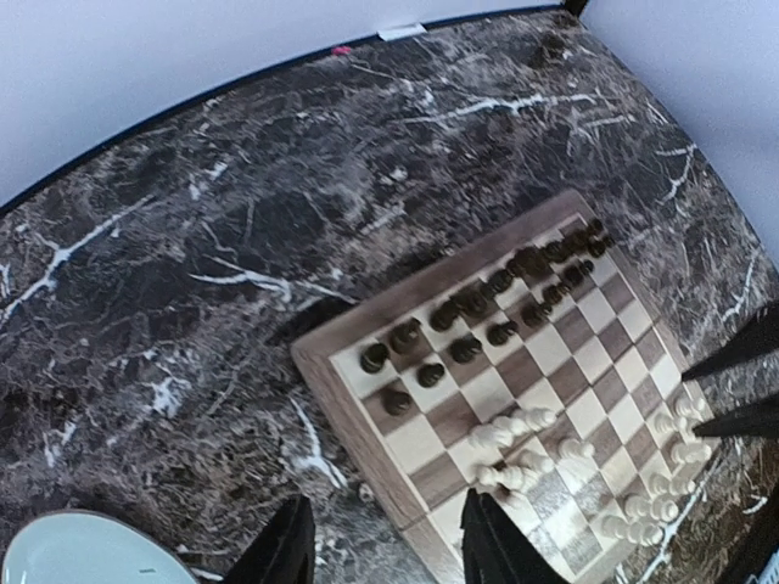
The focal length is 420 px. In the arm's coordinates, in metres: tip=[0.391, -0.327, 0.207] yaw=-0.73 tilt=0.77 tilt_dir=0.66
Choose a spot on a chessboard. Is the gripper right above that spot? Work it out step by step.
Chessboard: at (601, 364)
Spot straight below the gripper: (340, 464)
Offset right in the image ≈ 0.202 m
Offset up in the image ≈ 0.064 m
Image right, in the arm's axes = (cos(yaw), sin(yaw)) = (cos(-0.73), sin(-0.73)) = (0.745, -0.667)
Image up, in the arm's axes = (-sin(yaw), cos(yaw)) = (0.667, 0.745)
Move = offset right · image right + offset up · image up = 0.202 · (0.745, -0.667) + 0.064 · (0.667, 0.745) = (0.193, -0.087) m
Goal = tip + move = (0.391, -0.327) + (0.193, -0.087) = (0.584, -0.414) m
Length of the move = √(0.193² + (-0.087)²) = 0.212 m
Lined up (within 0.02 m)? 0.212 ≥ 0.02, so no
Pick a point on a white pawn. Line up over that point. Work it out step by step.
White pawn: at (539, 419)
Spot straight below the gripper: (340, 464)
Offset right in the image ≈ 0.117 m
Offset up in the image ≈ 0.025 m
Image right, in the arm's axes = (cos(yaw), sin(yaw)) = (cos(-0.73), sin(-0.73)) = (0.745, -0.667)
Image up, in the arm's axes = (-sin(yaw), cos(yaw)) = (0.667, 0.745)
Move = offset right · image right + offset up · image up = 0.117 · (0.745, -0.667) + 0.025 · (0.667, 0.745) = (0.104, -0.059) m
Goal = tip + move = (0.391, -0.327) + (0.104, -0.059) = (0.495, -0.386) m
Length of the move = √(0.104² + (-0.059)²) = 0.120 m
Already lined up (within 0.02 m)? 0.120 ≥ 0.02, so no
